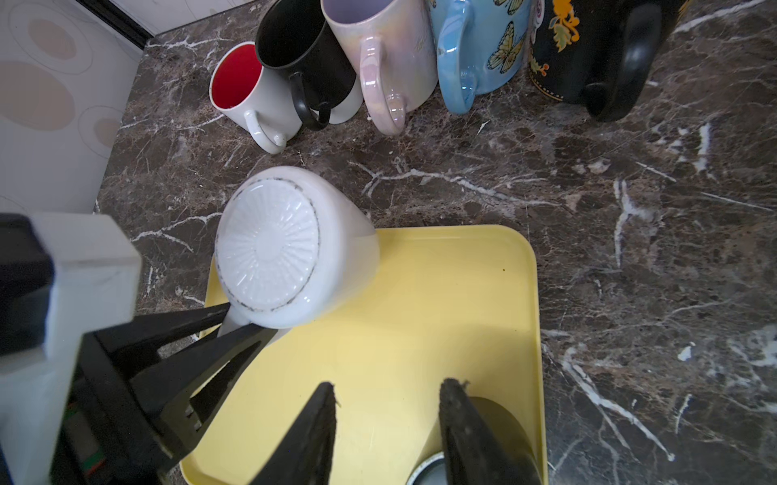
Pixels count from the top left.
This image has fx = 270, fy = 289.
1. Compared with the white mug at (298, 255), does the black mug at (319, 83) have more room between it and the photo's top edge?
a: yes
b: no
b
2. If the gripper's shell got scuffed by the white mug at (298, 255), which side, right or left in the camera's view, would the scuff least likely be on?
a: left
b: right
b
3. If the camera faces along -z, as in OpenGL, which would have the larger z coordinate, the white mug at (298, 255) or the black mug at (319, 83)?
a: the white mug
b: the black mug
a
